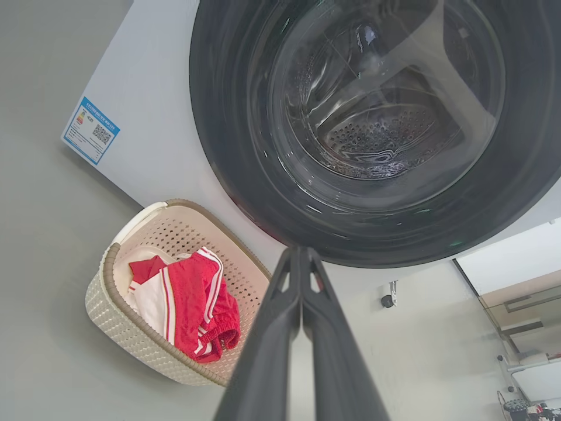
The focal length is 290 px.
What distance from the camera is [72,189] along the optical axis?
47.8cm

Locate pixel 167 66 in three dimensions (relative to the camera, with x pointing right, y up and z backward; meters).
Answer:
(-0.144, 0.184, -0.367)

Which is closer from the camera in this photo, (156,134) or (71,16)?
(156,134)

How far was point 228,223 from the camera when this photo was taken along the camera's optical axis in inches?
19.89

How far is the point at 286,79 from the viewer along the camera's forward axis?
36.8 centimetres

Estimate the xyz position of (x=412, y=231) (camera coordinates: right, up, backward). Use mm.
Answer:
(189, -32, -403)

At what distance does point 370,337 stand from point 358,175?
0.786 meters

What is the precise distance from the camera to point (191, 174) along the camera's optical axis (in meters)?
0.460

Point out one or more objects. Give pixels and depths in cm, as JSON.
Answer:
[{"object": "door", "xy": [388, 116], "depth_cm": 37.5}, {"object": "basket", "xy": [114, 304], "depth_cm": 31.2}]

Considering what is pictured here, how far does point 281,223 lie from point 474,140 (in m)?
0.280

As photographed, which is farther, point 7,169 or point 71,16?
point 71,16

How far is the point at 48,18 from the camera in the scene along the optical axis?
0.585 metres

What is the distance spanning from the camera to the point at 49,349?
0.366 metres

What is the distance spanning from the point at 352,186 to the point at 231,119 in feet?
0.660

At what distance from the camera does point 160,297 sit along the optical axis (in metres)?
0.419

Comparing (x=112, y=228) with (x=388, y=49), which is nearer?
(x=388, y=49)

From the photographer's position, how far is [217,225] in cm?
49.6

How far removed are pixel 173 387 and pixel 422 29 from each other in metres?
0.594
